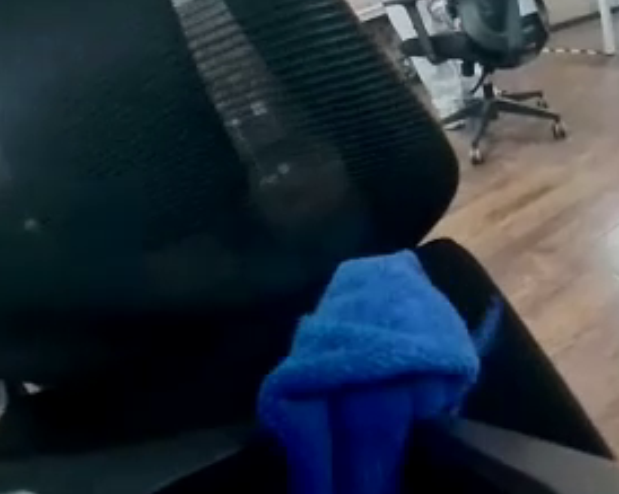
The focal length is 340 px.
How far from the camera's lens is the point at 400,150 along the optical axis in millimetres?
160

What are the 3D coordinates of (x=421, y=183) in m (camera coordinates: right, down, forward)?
(0.059, -0.034, 0.174)

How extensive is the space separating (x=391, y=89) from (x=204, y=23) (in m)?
0.085

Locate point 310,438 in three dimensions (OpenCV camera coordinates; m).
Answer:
(-0.001, 0.051, 0.084)

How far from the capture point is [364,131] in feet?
0.506

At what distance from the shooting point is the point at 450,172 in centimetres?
17.2

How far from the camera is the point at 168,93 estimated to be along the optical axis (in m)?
0.139

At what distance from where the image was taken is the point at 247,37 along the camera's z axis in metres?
0.128

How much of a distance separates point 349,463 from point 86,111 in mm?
171

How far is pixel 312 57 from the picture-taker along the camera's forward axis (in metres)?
0.133

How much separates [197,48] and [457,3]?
1.240 metres

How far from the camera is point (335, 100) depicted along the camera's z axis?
0.144 metres

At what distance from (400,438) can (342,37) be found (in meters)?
0.146

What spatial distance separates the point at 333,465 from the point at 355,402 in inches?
0.75

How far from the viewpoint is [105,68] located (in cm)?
12.9

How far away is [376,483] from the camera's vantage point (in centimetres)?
7.9

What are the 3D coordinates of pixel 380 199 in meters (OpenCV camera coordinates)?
(0.038, -0.026, 0.179)

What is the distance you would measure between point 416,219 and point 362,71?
0.091 meters
